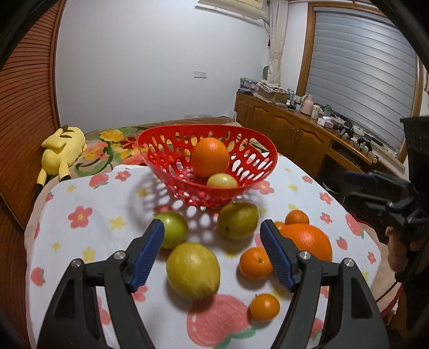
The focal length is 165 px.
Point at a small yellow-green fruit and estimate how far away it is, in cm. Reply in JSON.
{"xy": [222, 181], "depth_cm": 27.4}
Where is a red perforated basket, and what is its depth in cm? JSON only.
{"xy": [161, 161], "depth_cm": 31.1}
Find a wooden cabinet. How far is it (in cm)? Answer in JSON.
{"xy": [290, 137], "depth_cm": 150.2}
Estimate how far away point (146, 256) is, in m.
0.08
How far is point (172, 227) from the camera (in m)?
0.19
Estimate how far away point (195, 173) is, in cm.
33.3
